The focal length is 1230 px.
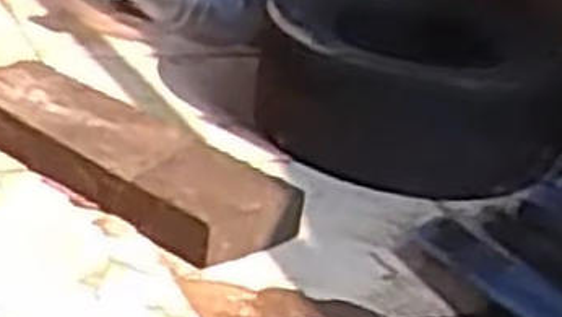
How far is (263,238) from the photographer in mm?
1392

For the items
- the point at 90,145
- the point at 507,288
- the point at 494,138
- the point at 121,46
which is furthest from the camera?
the point at 121,46

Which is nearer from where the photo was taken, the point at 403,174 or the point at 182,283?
the point at 182,283

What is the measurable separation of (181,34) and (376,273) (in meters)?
0.72

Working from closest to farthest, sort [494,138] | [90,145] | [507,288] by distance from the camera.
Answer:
[507,288] < [90,145] < [494,138]

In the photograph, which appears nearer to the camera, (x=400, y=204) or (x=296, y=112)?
(x=400, y=204)

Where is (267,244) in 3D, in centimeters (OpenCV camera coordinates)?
(-1.6, 9.8, 140.1)

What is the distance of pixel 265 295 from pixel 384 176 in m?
0.47

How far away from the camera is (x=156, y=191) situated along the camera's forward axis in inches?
55.07

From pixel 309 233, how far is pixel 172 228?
17.1 centimetres

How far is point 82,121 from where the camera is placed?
1527 mm

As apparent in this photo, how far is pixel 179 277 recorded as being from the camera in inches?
53.54

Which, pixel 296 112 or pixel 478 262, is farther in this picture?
pixel 296 112

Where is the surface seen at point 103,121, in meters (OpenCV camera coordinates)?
(-0.223, -0.047, 1.529)

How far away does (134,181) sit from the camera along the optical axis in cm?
142.7

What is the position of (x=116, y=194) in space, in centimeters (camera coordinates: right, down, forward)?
(-19.3, 4.2, 143.1)

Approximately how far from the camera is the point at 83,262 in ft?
4.43

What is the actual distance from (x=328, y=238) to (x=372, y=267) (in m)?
0.08

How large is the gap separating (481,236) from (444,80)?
21.7 cm

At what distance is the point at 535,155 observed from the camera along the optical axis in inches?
65.53

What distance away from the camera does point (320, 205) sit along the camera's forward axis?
59.97 inches

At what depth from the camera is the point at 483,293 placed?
134.8 cm

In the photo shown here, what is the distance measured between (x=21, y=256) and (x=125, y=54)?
2.258 ft
